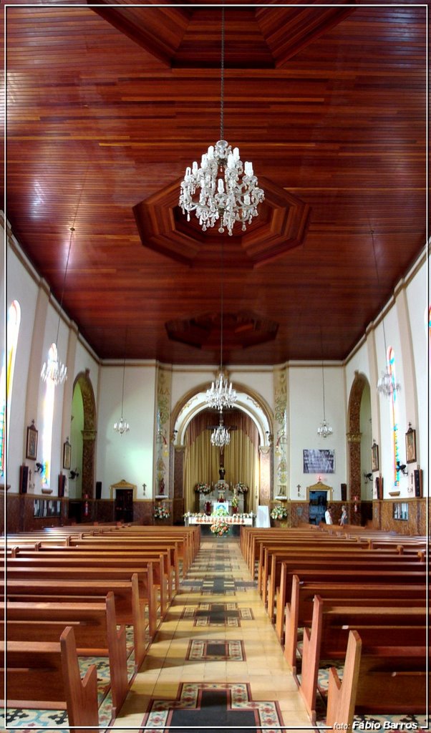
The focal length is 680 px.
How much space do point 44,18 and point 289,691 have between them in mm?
7406

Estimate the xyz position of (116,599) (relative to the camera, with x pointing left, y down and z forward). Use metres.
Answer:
(0.76, 1.77, 5.14)

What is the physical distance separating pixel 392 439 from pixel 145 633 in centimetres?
1197

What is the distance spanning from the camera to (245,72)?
8648 mm

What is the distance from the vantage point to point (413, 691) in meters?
3.35

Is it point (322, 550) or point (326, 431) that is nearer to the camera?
point (322, 550)

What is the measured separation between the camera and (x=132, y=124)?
9.88m

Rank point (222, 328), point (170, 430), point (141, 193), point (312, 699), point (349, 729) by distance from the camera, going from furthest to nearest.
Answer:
1. point (170, 430)
2. point (222, 328)
3. point (141, 193)
4. point (312, 699)
5. point (349, 729)

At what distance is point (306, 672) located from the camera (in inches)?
174

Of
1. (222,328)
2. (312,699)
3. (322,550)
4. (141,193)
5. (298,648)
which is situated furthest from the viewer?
(222,328)

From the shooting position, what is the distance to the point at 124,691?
14.6 feet

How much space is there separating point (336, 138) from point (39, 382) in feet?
29.8

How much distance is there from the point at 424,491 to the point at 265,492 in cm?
1220

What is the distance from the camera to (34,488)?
52.7ft

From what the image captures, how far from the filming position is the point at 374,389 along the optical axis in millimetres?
18812

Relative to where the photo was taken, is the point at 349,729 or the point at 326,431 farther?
the point at 326,431

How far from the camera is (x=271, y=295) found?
56.7 ft

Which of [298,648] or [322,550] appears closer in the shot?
[298,648]

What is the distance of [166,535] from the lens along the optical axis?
13.0m

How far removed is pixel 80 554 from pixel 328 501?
16655mm

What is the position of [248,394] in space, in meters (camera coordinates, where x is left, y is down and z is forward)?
(-1.22, 1.04, 25.38)

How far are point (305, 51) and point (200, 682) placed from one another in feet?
23.2

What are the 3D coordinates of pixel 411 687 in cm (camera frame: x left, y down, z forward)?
(-97, 159, 335)
